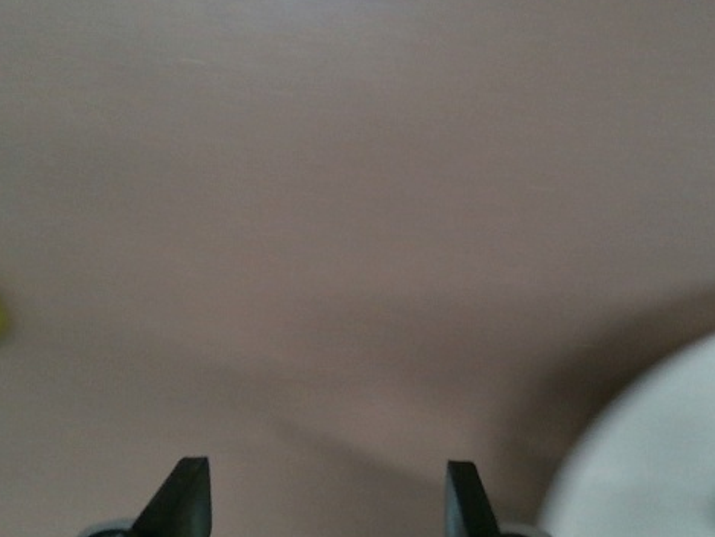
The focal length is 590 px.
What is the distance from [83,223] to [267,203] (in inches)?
2.76

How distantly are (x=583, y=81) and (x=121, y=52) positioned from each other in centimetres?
15.8

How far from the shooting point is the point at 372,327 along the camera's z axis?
21.4cm

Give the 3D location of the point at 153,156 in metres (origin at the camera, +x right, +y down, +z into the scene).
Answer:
(-0.073, -0.040, 0.212)

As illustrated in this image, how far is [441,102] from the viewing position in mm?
198

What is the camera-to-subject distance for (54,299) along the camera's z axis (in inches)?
8.86

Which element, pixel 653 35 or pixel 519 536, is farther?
pixel 653 35

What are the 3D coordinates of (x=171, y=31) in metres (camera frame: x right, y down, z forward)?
(-0.064, -0.082, 0.204)

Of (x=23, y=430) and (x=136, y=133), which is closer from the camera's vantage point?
(x=136, y=133)

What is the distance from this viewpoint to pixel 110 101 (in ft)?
0.69

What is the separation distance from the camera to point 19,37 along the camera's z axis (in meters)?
0.21

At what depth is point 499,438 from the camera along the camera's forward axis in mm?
215

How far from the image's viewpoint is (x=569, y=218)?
19.9cm

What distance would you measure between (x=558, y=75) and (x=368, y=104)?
64 mm

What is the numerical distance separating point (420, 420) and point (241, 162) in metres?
0.11

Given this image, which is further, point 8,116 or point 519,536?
point 8,116

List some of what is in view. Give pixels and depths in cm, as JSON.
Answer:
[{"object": "beige plate", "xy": [702, 440], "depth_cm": 20.1}]

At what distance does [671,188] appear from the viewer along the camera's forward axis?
194mm
